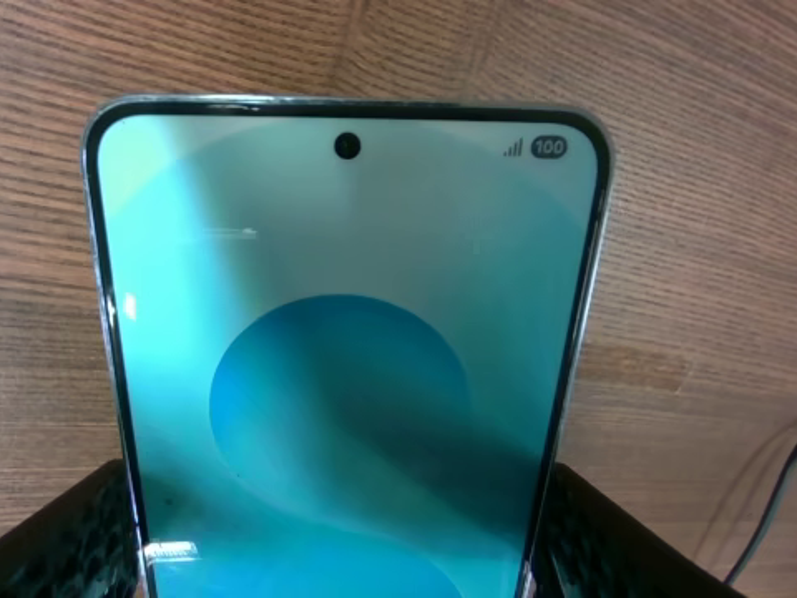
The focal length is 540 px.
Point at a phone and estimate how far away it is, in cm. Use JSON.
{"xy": [347, 241], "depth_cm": 7.4}
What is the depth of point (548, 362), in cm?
8.1
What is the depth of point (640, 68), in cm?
15.9
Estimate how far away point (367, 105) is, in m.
0.071
